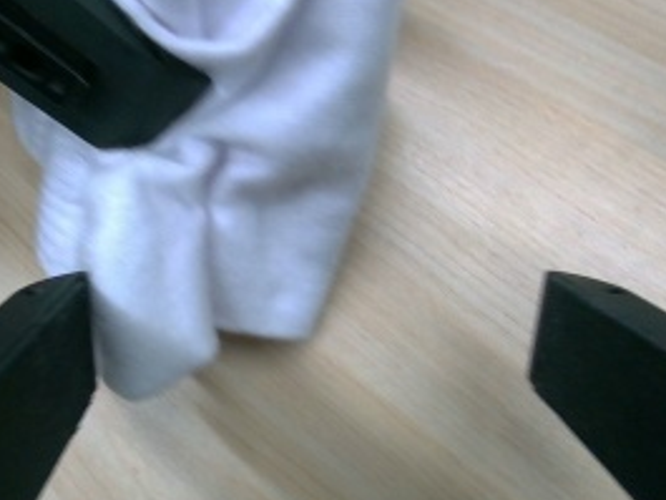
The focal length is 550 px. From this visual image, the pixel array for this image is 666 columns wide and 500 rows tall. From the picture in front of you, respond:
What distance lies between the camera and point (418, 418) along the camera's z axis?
11.9 centimetres

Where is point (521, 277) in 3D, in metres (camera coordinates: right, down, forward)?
(0.041, 0.006, 0.126)

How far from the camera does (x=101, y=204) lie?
0.10 m

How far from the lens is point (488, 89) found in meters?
0.14

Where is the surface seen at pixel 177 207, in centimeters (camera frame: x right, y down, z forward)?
(-3.0, -0.8, 10.3)

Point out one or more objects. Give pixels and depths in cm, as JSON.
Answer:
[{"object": "sock", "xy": [237, 217], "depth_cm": 10.9}]

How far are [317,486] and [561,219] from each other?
8.0cm

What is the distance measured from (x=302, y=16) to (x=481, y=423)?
88mm

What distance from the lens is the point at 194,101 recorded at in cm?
10.1

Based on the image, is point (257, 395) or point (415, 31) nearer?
point (257, 395)

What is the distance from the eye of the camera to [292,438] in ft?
0.39

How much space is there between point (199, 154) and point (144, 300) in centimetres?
3.0

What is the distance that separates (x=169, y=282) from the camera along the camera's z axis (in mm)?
101

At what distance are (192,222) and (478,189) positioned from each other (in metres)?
0.07

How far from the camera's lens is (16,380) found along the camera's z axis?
2.44 inches

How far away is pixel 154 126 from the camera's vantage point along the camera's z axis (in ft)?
0.33

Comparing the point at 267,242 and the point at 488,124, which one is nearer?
the point at 267,242

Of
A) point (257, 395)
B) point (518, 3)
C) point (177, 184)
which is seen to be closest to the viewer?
point (177, 184)
